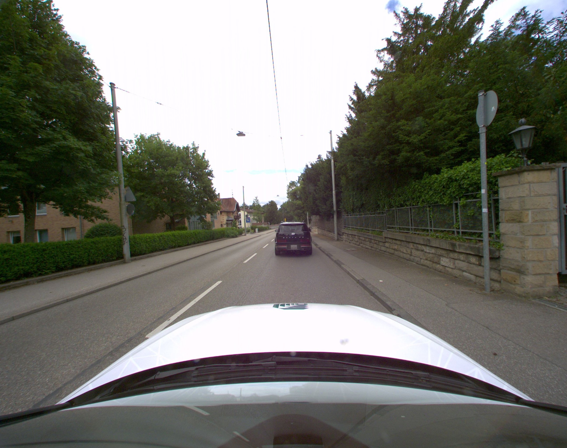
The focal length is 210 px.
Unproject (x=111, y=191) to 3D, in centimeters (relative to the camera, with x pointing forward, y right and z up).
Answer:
(1017, -845, 149)

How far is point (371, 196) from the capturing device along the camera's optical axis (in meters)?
9.74

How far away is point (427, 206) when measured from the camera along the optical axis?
19.3 feet

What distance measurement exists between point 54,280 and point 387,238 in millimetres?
12350

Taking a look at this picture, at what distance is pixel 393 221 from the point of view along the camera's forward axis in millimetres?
8276

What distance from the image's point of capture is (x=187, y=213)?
68.6ft

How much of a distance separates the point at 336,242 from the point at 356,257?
681cm

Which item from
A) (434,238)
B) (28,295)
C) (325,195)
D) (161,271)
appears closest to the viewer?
(434,238)

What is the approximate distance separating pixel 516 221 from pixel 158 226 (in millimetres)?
29649

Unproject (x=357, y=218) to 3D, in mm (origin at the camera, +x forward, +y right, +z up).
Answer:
(12237, 4069, 265)

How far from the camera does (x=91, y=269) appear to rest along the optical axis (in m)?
8.99

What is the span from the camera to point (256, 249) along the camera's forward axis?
14391 millimetres

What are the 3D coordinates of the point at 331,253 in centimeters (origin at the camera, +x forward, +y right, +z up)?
(1021, 209, -147)

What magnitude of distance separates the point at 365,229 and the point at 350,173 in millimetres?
3694

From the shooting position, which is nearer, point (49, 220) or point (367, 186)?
point (367, 186)

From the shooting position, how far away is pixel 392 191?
7.57 m

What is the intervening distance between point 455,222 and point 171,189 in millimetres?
20320

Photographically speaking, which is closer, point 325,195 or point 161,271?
point 161,271

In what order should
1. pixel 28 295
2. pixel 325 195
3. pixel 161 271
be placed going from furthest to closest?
pixel 325 195, pixel 161 271, pixel 28 295

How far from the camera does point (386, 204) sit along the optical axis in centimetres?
813

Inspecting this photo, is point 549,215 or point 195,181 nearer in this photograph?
point 549,215

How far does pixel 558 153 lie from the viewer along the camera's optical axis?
6.41m

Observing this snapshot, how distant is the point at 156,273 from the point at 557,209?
436 inches
